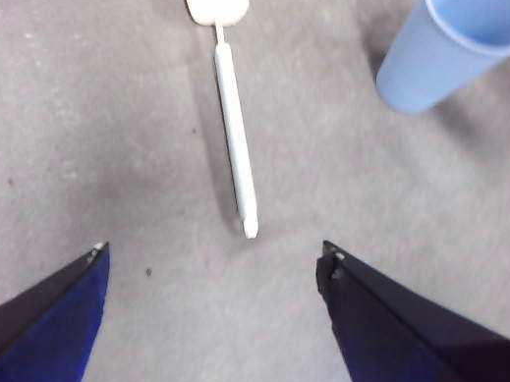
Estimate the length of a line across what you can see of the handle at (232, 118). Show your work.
True size ≈ 16.8 cm
Opposite edges: (220, 42), (252, 238)
Size in the image = √((252 − 220)² + (238 − 42)²) = 199 px
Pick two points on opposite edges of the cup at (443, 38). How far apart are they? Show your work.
True size ≈ 7.0 cm
Opposite edges: (407, 18), (493, 66)
Size in the image = √((493 − 407)² + (66 − 18)²) = 98 px
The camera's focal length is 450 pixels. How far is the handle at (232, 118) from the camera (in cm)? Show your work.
Distance from the camera = focal length × true size ÷ size in the image = 450 × 16.8 ÷ 199 = 38.0 cm
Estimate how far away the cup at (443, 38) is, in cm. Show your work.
Distance from the camera = focal length × true size ÷ size in the image = 450 × 7.0 ÷ 98 = 32.1 cm
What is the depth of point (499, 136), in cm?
41.1
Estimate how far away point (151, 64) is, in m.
0.394
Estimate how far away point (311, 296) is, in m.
0.331
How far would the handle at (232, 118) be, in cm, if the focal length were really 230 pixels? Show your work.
Distance from the camera = focal length × true size ÷ size in the image = 230 × 16.8 ÷ 199 = 19.4 cm
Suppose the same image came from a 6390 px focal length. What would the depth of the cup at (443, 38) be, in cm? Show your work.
Distance from the camera = focal length × true size ÷ size in the image = 6390 × 7.0 ÷ 98 = 456.4 cm
